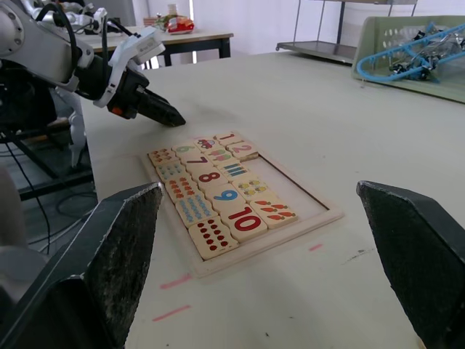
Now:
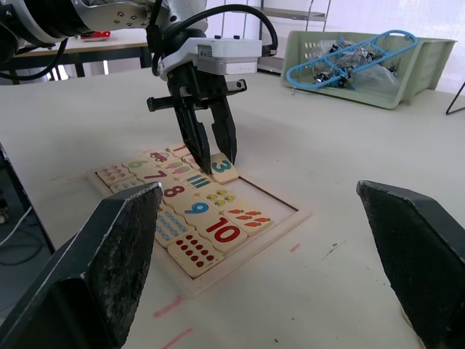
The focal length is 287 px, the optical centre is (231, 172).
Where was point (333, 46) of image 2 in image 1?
[419, 33]
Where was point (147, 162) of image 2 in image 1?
[194, 148]
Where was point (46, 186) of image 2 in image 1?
[105, 162]
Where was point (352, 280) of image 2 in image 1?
[368, 291]
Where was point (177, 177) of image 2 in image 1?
[216, 164]
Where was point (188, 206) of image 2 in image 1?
[218, 192]
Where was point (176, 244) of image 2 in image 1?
[197, 226]
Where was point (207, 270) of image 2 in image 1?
[219, 255]
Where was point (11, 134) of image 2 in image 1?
[91, 116]
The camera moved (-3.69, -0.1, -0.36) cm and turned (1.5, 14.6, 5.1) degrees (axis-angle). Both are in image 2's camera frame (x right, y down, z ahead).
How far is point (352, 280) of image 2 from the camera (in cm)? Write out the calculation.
In image 1: (368, 291)
Lens distortion: small
Corrected for the turn = (368, 291) rotated by (-1.5, -14.6, -5.1) degrees = (297, 281)
Disparity in x = 297 - 352 = -55 px
Pixels from centre = 297 - 231 = 66 px
Depth = (focal length * move right - pixels from centre * move ahead) / disparity = (287 * (-3.69) - 66 * (-0.36)) / (-55) = (-1059.03 - (-23.76)) / (-55) = -1035.27 / (-55) = 18.8 cm
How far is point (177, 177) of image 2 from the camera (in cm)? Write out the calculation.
In image 1: (216, 164)
Lens distortion: small
Corrected for the turn = (216, 164) rotated by (-1.5, -14.6, -5.1) degrees = (140, 176)
Disparity in x = 140 - 177 = -37 px
Pixels from centre = 140 - 231 = -91 px
Depth = (focal length * move right - pixels from centre * move ahead) / disparity = (287 * (-3.69) - (-91) * (-0.36)) / (-37) = (-1059.03 - 32.76) / (-37) = -1091.79 / (-37) = 29.5 cm
